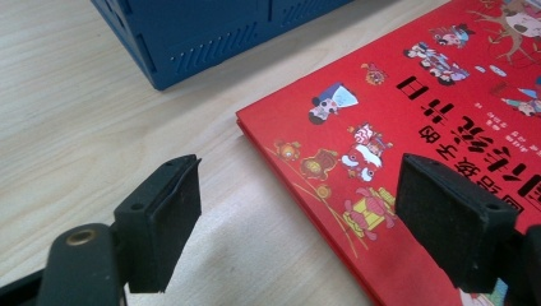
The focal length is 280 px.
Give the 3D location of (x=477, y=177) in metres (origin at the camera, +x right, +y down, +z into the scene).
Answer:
(0.099, 0.012, 0.132)

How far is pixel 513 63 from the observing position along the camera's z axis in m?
0.171

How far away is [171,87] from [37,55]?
0.307ft

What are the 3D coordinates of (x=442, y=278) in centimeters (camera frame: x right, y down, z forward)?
(6.6, 4.9, 10.6)

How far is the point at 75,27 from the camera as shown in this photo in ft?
0.642

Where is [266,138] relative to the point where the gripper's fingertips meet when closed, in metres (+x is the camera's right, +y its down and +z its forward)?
(-0.012, -0.015, 0.022)

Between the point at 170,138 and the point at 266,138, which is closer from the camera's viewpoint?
the point at 266,138

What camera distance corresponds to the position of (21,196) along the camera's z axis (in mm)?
137

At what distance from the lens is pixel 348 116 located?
0.144 metres

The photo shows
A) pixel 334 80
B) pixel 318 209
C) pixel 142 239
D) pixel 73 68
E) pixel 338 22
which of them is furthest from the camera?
pixel 338 22

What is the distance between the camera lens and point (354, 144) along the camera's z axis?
13.6 cm

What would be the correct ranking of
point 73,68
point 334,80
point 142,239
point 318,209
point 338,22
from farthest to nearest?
1. point 338,22
2. point 73,68
3. point 334,80
4. point 318,209
5. point 142,239

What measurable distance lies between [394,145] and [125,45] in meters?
0.174

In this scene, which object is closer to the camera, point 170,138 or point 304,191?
point 304,191

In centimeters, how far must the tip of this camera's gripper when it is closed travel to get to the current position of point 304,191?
1.5

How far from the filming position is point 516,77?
0.165 m

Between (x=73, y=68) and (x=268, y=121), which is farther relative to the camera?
(x=73, y=68)

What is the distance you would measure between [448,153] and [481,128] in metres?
0.028

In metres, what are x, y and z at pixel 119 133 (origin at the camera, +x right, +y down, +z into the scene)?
(-0.086, -0.011, 0.156)

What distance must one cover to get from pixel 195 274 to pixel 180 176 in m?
0.064

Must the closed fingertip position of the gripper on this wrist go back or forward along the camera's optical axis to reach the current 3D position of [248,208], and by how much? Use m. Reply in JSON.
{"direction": "forward", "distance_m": 0.026}

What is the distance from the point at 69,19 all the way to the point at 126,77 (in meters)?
0.075

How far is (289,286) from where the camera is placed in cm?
12.3

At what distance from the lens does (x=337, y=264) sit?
0.129 meters

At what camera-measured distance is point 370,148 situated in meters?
0.136

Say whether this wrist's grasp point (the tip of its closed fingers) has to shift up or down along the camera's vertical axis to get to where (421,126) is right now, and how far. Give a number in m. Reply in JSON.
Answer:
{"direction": "up", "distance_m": 0.021}

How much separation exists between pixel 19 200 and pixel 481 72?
0.864ft
